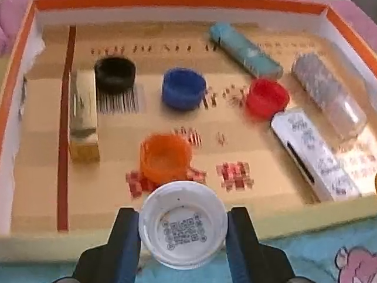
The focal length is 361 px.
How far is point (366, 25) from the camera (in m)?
0.409
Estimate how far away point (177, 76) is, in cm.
25.0
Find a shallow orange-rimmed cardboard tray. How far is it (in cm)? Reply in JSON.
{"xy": [2, 119], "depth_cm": 19.2}
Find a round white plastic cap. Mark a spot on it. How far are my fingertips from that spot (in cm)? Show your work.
Where the fingertips would meet: pixel (182, 218), depth: about 13.1 cm
Round white plastic cap: pixel (182, 224), depth: about 12.6 cm
Ahead = object depth - fingertip depth = 12.6 - 13.1 = -0.5 cm
Right of the fingertips: about 0.0 cm
Down from the fingertips: about 0.1 cm
Straight-line distance = sqrt(ahead^2 + right^2 + down^2) = sqrt((-0.5)^2 + 0.0^2 + 0.1^2) = 0.5 cm
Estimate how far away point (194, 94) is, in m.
0.248
